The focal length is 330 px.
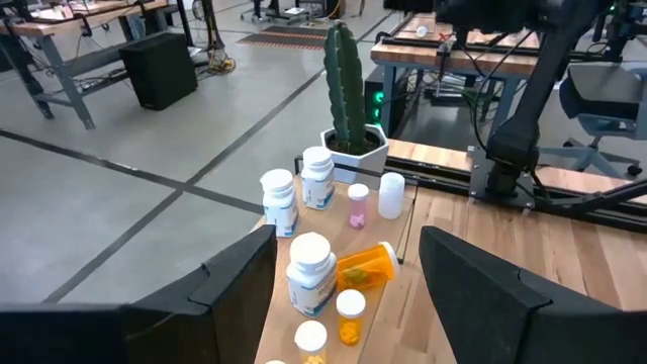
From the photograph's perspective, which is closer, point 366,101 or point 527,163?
point 527,163

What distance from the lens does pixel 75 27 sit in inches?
97.95

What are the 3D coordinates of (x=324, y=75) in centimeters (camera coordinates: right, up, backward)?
(-2.0, 127.7, -381.5)

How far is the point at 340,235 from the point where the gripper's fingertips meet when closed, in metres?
0.34

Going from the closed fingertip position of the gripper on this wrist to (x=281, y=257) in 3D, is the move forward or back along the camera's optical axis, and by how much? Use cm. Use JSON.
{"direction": "forward", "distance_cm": 30.8}

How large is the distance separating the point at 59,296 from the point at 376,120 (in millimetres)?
1911

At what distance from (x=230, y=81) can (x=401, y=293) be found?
3671mm

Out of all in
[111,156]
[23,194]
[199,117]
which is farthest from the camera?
[199,117]

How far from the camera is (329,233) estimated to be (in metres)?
0.45

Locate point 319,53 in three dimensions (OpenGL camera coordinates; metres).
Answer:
(-0.079, 1.820, -4.515)

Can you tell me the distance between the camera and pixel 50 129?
9.333 feet

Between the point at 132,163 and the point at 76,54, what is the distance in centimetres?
119.5

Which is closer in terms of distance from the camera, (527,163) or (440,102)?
(527,163)

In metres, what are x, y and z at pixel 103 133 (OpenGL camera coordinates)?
(-1.905, 0.437, -2.784)

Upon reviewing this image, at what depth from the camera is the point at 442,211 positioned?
69.6 cm

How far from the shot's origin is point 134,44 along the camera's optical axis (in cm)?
293.7

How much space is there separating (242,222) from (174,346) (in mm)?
1913

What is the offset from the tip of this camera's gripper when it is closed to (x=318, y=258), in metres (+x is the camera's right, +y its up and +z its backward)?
(-0.017, -0.051, -0.204)

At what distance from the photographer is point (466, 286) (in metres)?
0.08

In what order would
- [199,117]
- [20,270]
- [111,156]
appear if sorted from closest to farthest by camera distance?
[20,270]
[111,156]
[199,117]

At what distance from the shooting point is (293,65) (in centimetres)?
410.3

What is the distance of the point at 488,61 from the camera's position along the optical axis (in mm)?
1516

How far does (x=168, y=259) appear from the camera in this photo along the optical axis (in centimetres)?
168.6

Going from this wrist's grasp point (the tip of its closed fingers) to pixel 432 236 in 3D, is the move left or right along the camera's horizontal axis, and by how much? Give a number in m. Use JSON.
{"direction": "right", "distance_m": 0.022}

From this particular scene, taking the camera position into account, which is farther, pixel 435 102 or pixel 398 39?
pixel 435 102

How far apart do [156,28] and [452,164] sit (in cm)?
374.0

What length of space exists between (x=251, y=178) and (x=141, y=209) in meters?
0.70
